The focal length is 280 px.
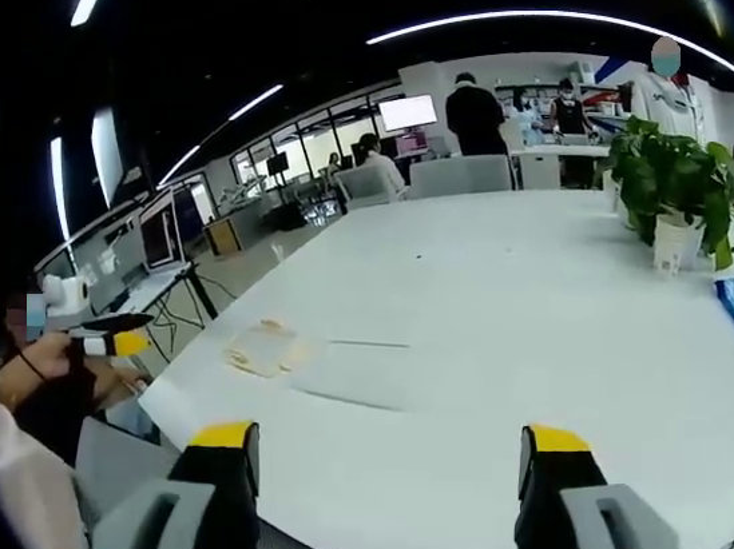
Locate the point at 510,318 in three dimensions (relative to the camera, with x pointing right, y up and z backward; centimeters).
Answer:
(21.3, -6.4, -37.9)

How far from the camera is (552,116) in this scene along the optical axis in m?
2.825

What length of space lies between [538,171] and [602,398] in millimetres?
2681

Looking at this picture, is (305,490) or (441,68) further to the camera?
(441,68)

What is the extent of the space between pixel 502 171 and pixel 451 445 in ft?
3.562

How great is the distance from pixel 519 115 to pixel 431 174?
10.250 feet

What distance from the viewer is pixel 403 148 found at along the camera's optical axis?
300.0cm

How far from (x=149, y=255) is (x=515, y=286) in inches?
44.27

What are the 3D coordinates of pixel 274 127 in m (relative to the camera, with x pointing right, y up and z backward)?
(-2.064, 3.249, -5.381)

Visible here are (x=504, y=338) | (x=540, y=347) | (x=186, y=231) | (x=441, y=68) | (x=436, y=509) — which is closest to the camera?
(x=436, y=509)

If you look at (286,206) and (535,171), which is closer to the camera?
(535,171)

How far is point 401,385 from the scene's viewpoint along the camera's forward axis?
335 millimetres

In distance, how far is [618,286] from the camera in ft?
1.124

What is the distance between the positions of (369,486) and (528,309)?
0.337 meters

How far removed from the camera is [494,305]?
1.372 ft

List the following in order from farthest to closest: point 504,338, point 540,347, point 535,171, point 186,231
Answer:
point 186,231, point 535,171, point 504,338, point 540,347

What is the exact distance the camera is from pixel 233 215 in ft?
14.714

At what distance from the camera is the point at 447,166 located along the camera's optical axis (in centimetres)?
111.2

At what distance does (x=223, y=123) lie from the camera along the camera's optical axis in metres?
4.174

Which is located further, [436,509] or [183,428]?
[183,428]

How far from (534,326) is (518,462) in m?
0.210

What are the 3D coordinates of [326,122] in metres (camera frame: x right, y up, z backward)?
(-0.890, 3.231, -5.314)

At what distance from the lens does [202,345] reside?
0.585 metres
